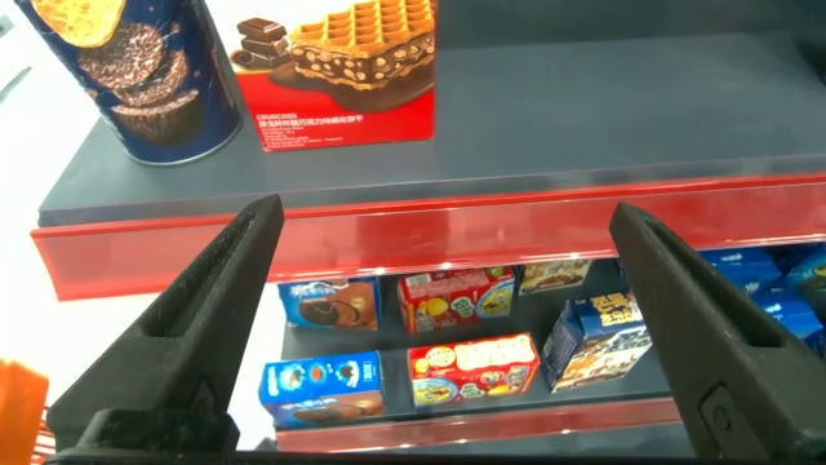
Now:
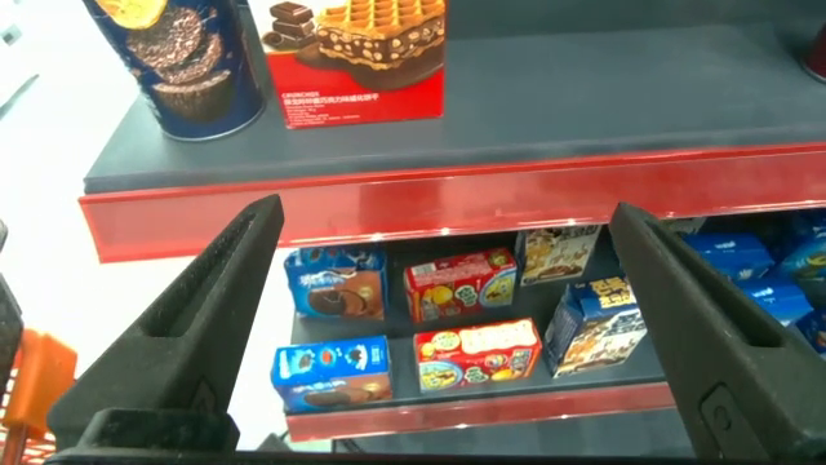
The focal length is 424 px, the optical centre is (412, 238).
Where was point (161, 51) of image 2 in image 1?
[118, 70]
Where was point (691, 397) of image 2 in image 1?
on the gripper
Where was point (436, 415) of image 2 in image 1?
[435, 430]
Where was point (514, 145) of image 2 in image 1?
[511, 173]
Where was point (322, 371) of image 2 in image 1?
[311, 388]
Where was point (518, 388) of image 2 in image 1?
[517, 402]
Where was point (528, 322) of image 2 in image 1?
[526, 337]
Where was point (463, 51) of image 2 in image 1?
[459, 61]
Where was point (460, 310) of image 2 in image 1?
[456, 321]
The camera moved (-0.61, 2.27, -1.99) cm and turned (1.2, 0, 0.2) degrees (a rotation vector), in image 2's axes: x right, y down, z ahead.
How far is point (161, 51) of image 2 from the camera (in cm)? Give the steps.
Match in image 1: (118, 70)
Lens distortion: small
Corrected for the turn = (118, 70) rotated by (-1.2, 0, -0.2) degrees = (120, 81)
Parallax in x = 120 - 161 = -41 px
Pixels from centre = 120 - 412 = -292 px
Depth = (focal length * move right - pixels from centre * move ahead) / parallax = (424 * (-0.61) - (-292) * (-1.99)) / (-41) = (-258.64 - 581.08) / (-41) = -839.72 / (-41) = 20.5 cm
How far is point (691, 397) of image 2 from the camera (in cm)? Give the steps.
Match in image 1: it moves with the camera, so can't triangulate
Estimated depth ~ 8.9 cm
